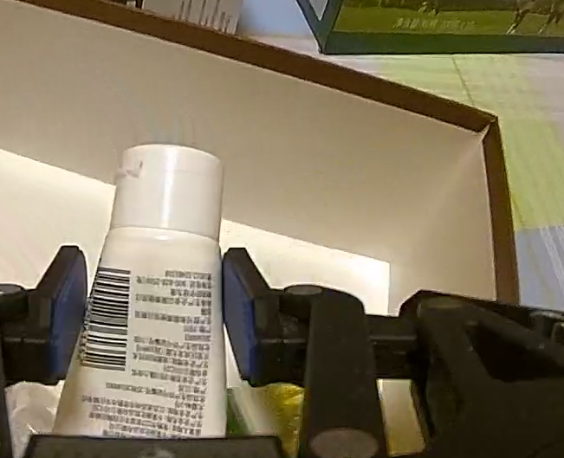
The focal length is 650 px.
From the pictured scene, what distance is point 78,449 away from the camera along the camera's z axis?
0.207 ft

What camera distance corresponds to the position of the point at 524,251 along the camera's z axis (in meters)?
0.39

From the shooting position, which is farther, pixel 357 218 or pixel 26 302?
pixel 357 218

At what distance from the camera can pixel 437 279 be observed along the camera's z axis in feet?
0.93

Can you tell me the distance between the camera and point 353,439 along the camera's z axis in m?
0.07

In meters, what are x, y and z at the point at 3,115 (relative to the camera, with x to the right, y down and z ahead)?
(-0.138, -0.054, 0.298)

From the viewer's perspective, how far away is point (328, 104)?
268mm

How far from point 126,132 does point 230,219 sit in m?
0.07

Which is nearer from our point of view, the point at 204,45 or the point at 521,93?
the point at 204,45

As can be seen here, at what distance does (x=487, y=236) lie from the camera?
24.2 cm

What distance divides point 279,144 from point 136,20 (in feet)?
0.28

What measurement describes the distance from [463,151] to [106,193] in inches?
6.99

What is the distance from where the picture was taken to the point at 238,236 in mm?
335

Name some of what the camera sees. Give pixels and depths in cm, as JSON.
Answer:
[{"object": "white lotion bottle", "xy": [152, 292], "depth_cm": 13.4}, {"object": "brown box", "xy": [503, 196], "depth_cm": 24.4}]

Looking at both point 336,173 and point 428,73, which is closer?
point 336,173

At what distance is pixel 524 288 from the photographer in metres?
0.37

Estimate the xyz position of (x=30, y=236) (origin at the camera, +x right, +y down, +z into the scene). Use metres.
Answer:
(-0.121, 0.006, 0.299)

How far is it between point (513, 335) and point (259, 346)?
4.1cm
